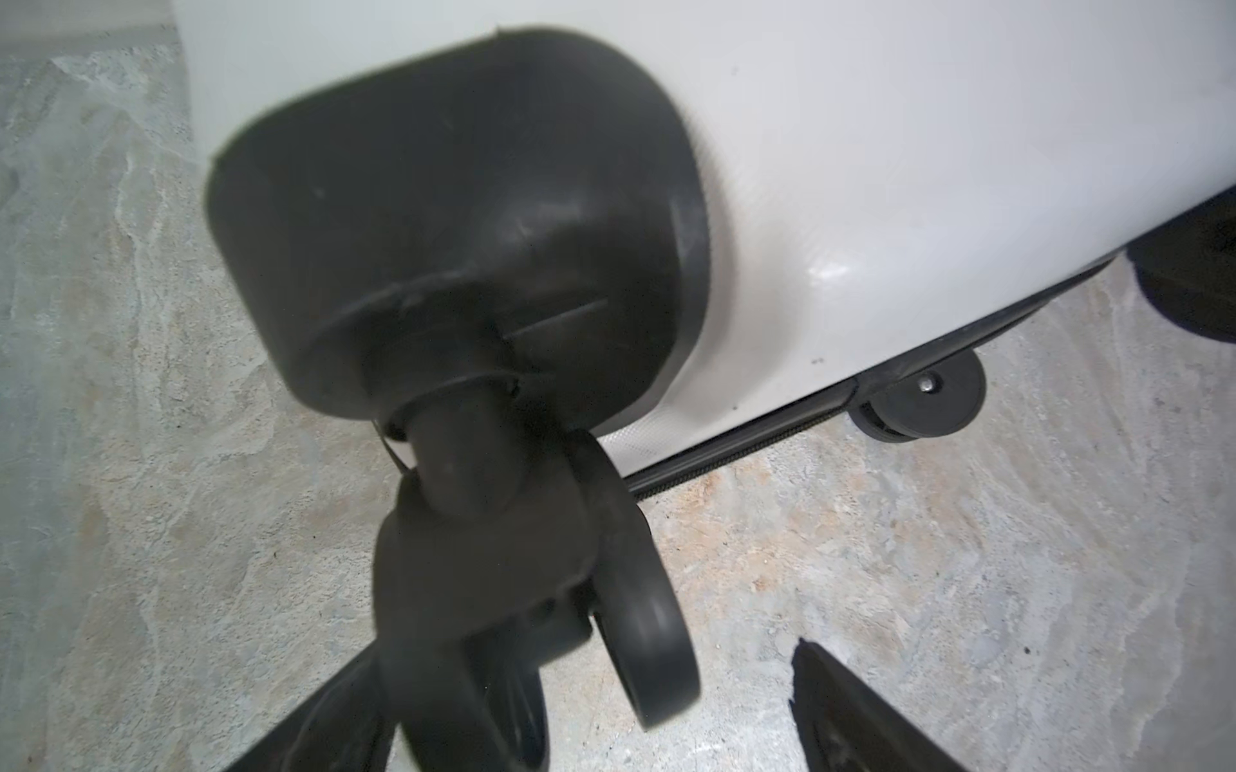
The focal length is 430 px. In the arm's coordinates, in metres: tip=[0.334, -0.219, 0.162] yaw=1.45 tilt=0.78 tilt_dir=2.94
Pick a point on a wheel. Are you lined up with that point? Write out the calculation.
Wheel: at (933, 403)
Where the gripper would land if lowered vertically: (574, 596)
Error right in the picture ≈ 0.206 m
Error up in the picture ≈ 0.097 m
Picture right, in the arm's axes = (cos(yaw), sin(yaw)) = (cos(1.45), sin(1.45)) = (0.121, 0.993)
Picture up, in the arm's axes = (-sin(yaw), cos(yaw)) = (-0.993, 0.121)
Move = error right * picture right + error up * picture up = 0.206 * (0.121, 0.993) + 0.097 * (-0.993, 0.121) = (-0.071, 0.216) m
New position = tip + move = (0.334, -0.219) + (-0.071, 0.216) = (0.263, -0.003) m
Distance to move = sqrt((-0.071)^2 + 0.216^2) = 0.227 m
Lined up (within 0.02 m)? 0.227 >= 0.02, so no
